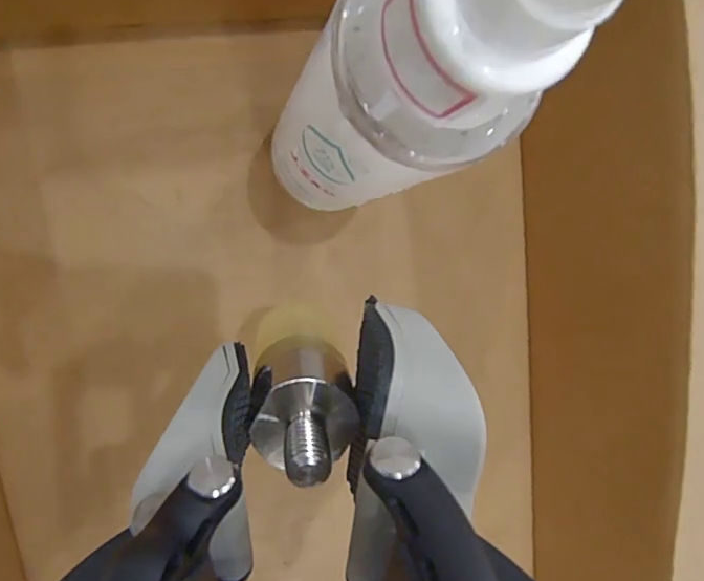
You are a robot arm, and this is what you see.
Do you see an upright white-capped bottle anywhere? yes
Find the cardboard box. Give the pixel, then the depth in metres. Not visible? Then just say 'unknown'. (610, 358), 0.175 m
